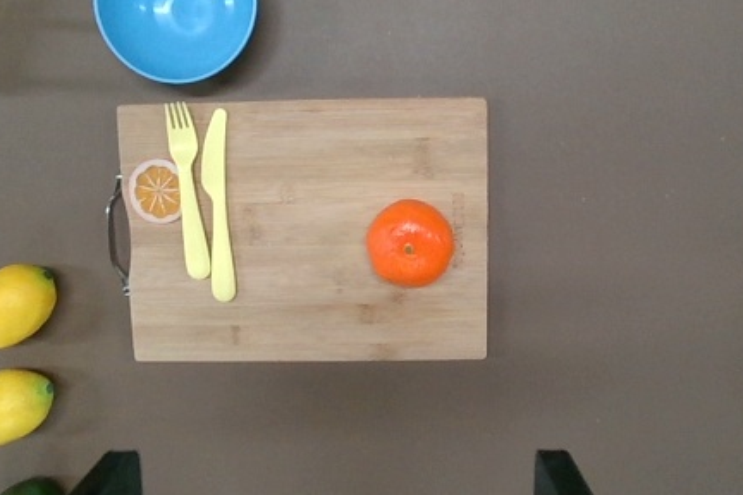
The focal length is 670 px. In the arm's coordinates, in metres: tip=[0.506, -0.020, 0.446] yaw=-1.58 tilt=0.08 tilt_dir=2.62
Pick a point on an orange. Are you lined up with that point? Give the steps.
Orange: pixel (408, 239)
Going straight down, the gripper lands at: (389, 213)
Offset right in the image ≈ 0.015 m
Offset up in the image ≈ -0.020 m
Image right, in the arm's axes = (cos(yaw), sin(yaw)) = (cos(-1.58), sin(-1.58)) = (-0.009, -1.000)
Image up, in the arm's axes = (-sin(yaw), cos(yaw)) = (1.000, -0.009)
Move = offset right · image right + offset up · image up = 0.015 · (-0.009, -1.000) + (-0.020) · (1.000, -0.009) = (-0.020, -0.015) m
Target = tip + move = (0.506, -0.020) + (-0.020, -0.015) = (0.486, -0.035) m
Length of the move = √((-0.020)² + (-0.015)²) = 0.025 m
Lined up (within 0.02 m)? 0.025 ≥ 0.02, so no
